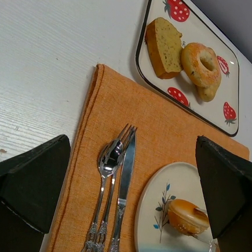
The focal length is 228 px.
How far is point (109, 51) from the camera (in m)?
0.381
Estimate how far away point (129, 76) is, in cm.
39.8
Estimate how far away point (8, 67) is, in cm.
27.3
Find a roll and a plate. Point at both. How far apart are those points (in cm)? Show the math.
Roll: pixel (188, 217), depth ≈ 33.9 cm
Plate: pixel (158, 194), depth ≈ 37.1 cm
Gap across the image ≈ 4.7 cm
Depth gap = 37.1 - 33.9 = 3.2 cm
Straight-line distance = √(gap across the image² + depth gap²) = √(4.7² + 3.2²) = 5.7 cm
